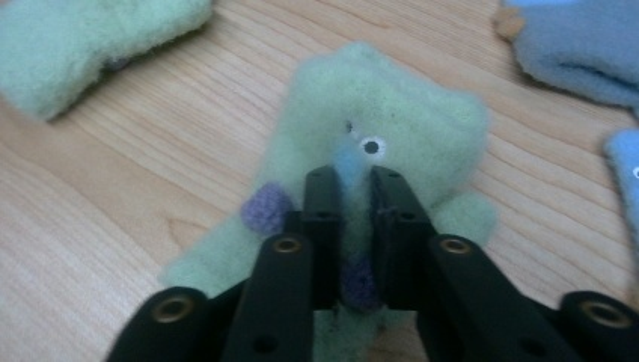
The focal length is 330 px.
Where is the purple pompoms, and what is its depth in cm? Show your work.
Position in the image: (267, 208)
Opposite edges: (250, 228), (285, 193)
Size in pixels = √((285 − 250)² + (228 − 193)²) = 49 px
Actual size ≈ 1.3 cm
Depth = focal length × actual size ÷ size in pixels = 330 × 1.3 ÷ 49 = 8.8 cm
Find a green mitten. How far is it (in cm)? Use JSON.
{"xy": [377, 127], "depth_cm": 9.2}
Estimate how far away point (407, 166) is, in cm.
9.0
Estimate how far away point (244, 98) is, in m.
0.139
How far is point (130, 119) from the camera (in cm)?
13.4
